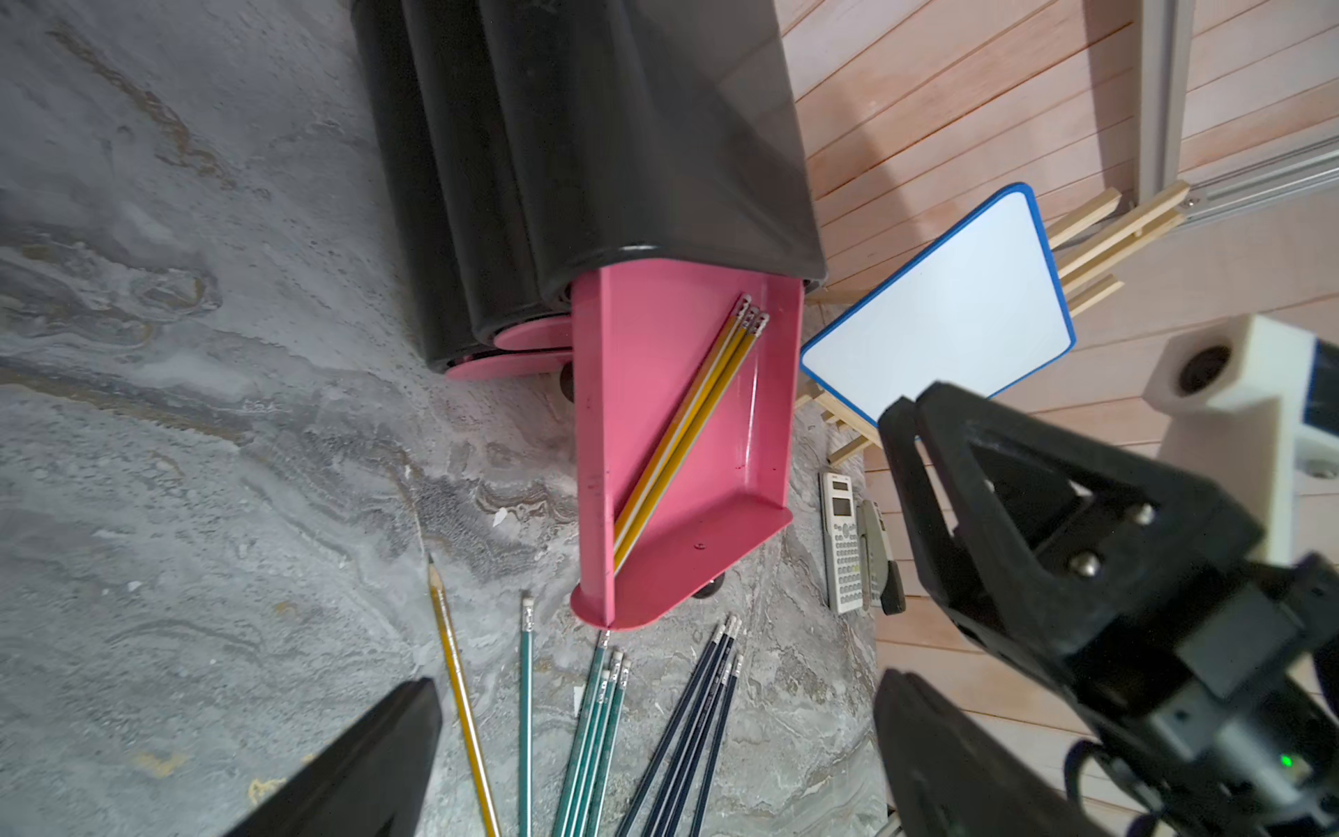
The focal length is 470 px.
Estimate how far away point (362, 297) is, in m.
0.26
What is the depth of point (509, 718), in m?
0.29
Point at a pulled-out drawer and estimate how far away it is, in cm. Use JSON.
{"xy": [630, 362], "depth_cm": 23.5}
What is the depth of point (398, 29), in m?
0.23
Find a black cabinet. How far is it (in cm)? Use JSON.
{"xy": [651, 145], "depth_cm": 17.2}
